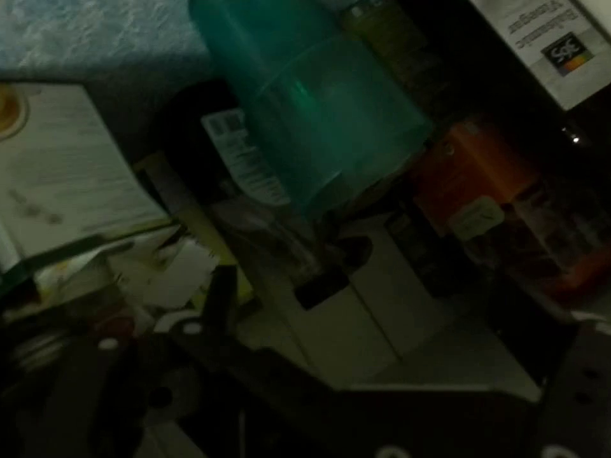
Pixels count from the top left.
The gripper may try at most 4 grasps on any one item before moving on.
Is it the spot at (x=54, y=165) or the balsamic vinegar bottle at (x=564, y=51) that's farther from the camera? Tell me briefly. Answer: That's the balsamic vinegar bottle.
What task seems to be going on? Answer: Picking items from a cluttered pile
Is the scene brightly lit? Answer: No, the scene is quite dark.
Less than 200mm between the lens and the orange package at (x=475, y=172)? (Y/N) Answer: N.
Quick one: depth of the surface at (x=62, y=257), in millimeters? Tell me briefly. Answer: The depth is 201mm.
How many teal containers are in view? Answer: There is one teal container.
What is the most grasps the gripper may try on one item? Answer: 4 grasps
